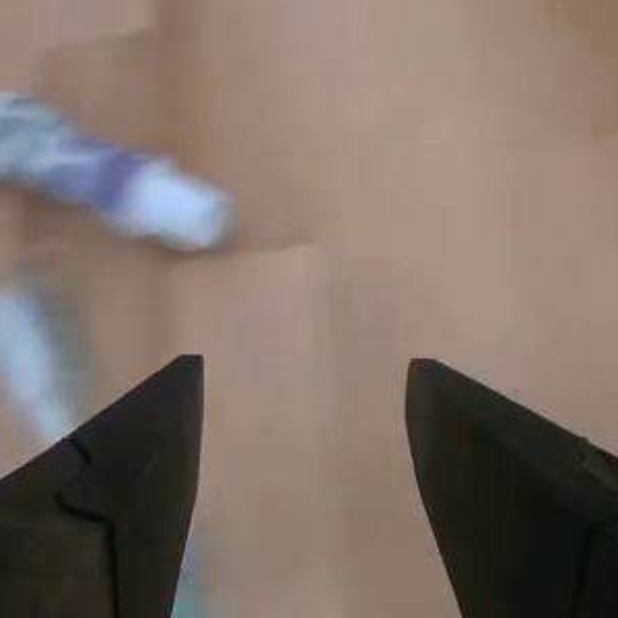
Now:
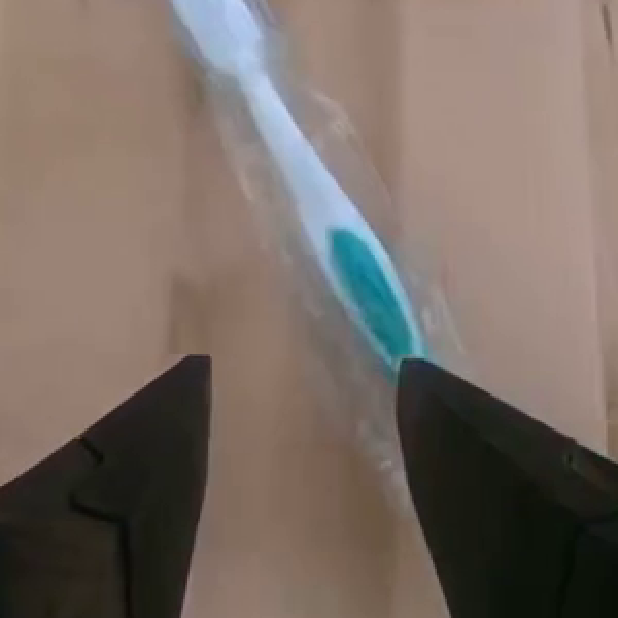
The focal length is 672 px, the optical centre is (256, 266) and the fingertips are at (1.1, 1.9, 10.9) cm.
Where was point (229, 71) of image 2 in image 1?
[21, 401]
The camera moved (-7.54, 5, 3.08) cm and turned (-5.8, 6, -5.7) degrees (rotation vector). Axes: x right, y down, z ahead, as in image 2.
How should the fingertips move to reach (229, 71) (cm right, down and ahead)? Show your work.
In image 1: (21, 401)
Lens distortion: small
Without the rotation = (21, 401) rotated by (5.8, -6, 5.7) degrees = (-67, 308)
Parallax in x = -67 - 229 = -296 px
Pixels from centre = -67 - 256 = -323 px
Depth = (focal length · move right - pixels from centre · move ahead) / parallax = (672 · (-7.54) - (-323) · 3.08) / (-296) = (-5066.88 - (-994.84)) / (-296) = -4072.04 / (-296) = 13.8 cm
Right of the camera = (x - centre x) · depth / focal length = (229 - 256) · 13.8 / 672 = -0.6 cm
Down from the camera = (y - centre y) · depth / focal length = (71 - 266) · 13.8 / 672 = -4.0 cm
Offset = (right, down, depth) - fingertips = (-0.6, -4.0, 13.8) - (1.1, 1.9, 10.9) = (-1.7, -5.9, 2.9) cm
Would the fingertips close on that exact spot? no
